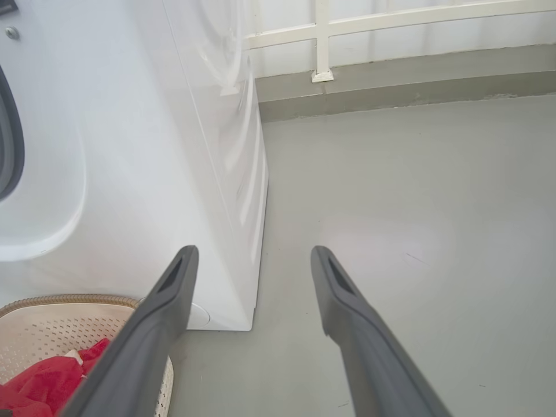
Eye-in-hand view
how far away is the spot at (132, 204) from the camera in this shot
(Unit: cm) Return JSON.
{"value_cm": 24.1}
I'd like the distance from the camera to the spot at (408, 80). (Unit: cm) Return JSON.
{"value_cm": 91.8}
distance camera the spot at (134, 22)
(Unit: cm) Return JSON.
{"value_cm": 14.8}
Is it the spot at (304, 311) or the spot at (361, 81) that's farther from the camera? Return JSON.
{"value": "spot at (361, 81)"}
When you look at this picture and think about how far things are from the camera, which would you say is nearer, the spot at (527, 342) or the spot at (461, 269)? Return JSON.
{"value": "spot at (527, 342)"}
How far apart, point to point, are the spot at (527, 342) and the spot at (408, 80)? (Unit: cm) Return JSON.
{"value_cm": 78.2}
